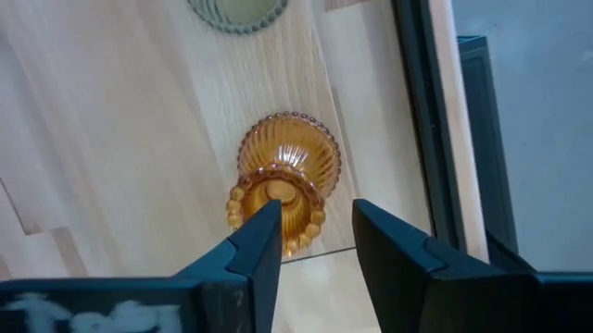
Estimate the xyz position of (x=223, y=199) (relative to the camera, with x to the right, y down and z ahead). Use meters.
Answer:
(-0.050, 0.025, 0.212)

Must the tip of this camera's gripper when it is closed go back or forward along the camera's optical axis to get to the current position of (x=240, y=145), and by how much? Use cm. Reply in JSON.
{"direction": "forward", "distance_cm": 9.2}

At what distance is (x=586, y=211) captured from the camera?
109.3cm

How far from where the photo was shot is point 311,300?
0.906 ft

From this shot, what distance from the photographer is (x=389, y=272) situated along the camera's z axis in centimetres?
7.6

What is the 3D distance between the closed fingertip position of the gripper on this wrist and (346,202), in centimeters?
10.4

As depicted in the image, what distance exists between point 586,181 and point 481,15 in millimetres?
711

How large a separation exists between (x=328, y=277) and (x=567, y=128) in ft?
3.998

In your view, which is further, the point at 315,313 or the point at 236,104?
the point at 315,313

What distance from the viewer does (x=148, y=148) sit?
20.7 cm

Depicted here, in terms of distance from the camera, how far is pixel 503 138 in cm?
105.0

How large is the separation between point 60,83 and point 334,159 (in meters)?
0.190

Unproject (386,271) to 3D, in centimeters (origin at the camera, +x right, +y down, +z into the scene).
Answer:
(2.4, 2.8, 7.7)

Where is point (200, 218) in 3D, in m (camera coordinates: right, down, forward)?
(-0.068, 0.039, 0.216)

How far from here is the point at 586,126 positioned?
3.394 ft

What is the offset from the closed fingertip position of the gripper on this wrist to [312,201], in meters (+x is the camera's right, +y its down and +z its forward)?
(-0.004, -0.004, 0.009)

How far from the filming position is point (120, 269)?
0.227m

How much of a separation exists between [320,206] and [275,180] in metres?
0.020

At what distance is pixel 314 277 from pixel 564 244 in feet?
4.351

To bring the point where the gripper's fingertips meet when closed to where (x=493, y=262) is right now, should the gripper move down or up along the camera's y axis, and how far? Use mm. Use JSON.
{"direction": "down", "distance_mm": 67}

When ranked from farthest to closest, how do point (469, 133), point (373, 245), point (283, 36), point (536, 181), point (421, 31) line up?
1. point (536, 181)
2. point (469, 133)
3. point (421, 31)
4. point (283, 36)
5. point (373, 245)

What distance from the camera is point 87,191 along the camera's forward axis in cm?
21.6

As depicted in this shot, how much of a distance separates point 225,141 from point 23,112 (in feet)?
0.627

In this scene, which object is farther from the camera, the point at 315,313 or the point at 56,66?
the point at 315,313

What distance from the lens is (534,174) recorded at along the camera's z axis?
3.518ft

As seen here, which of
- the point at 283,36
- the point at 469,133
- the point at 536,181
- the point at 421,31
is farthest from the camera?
the point at 536,181
